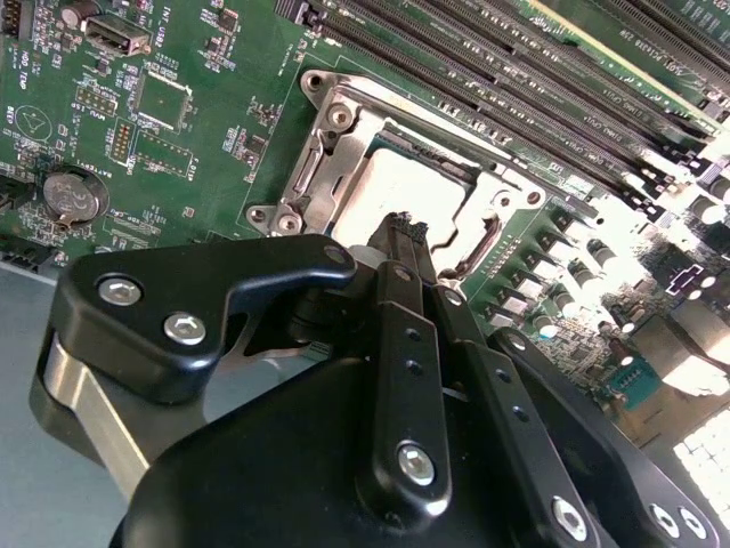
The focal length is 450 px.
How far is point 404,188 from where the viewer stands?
16.6 cm

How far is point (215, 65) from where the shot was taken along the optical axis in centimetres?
15.1

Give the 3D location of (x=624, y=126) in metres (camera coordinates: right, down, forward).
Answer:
(0.093, -0.052, 0.160)

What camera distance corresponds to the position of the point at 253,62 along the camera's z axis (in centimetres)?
15.0

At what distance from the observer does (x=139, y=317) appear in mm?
70

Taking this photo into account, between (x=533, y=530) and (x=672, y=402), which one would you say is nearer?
(x=533, y=530)

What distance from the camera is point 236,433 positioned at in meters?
0.064

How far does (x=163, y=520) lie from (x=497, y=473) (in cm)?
5.1

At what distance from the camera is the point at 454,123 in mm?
161

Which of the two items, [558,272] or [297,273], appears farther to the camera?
[558,272]

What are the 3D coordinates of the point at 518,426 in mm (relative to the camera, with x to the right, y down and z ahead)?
(27, 27, 80)

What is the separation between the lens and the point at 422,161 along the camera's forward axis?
0.543ft

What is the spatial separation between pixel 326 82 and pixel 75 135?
9.4 cm

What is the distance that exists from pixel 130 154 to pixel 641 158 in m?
0.190

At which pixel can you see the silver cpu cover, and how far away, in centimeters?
(341,126), 15.5 centimeters

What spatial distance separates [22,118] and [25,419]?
105mm

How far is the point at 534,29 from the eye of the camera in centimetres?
14.1

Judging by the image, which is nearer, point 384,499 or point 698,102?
point 384,499

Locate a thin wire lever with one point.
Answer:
(485,244)
